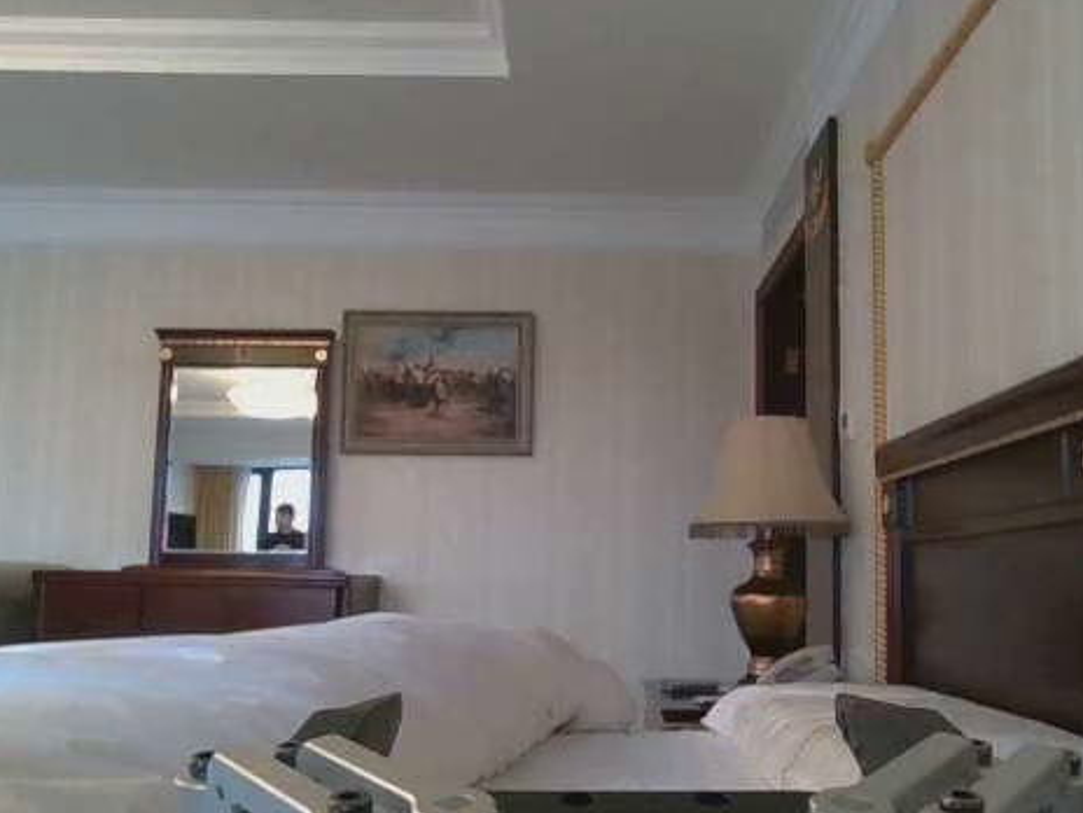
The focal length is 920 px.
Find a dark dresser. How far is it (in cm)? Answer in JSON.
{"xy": [138, 599], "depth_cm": 324.3}
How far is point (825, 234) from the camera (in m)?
2.698
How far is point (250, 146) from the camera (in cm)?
340.8
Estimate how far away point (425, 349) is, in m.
3.795
